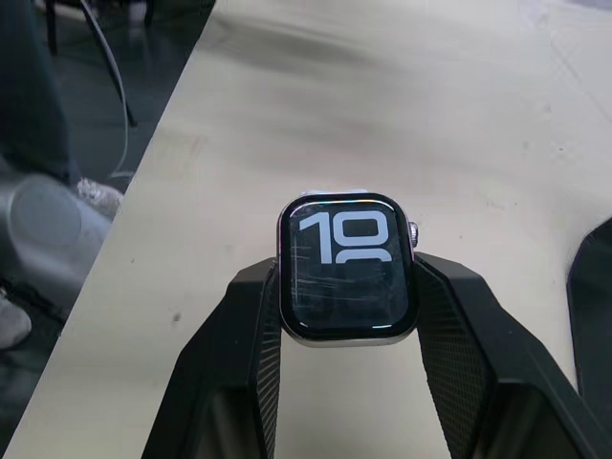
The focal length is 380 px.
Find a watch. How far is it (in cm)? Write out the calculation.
Location: (347, 289)
Opposite edges: (279, 271), (413, 266)
Apparent size = √((413 - 279)² + (271 - 266)²) = 134 px
Actual size ≈ 3.4 cm
Depth = focal length · actual size / apparent size = 380 · 3.4 / 134 = 9.6 cm
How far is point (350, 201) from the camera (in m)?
0.10
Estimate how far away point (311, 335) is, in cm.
8.7
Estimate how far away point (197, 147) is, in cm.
22.6
